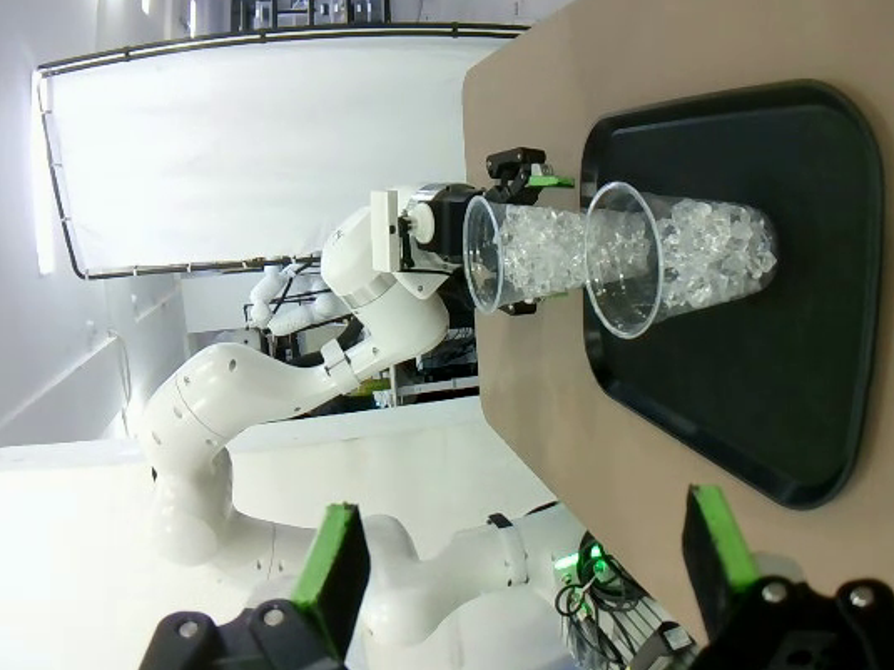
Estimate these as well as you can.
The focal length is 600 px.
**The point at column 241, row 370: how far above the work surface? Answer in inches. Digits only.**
14.5

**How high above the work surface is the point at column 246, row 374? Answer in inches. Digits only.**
14.3

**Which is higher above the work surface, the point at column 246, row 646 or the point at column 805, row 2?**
point at column 246, row 646

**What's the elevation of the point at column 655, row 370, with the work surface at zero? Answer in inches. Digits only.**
0.0

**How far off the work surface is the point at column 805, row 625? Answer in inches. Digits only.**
8.6

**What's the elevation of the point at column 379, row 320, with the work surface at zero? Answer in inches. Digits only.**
8.0

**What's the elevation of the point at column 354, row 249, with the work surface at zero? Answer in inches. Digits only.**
8.9

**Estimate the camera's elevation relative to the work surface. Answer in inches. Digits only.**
11.4

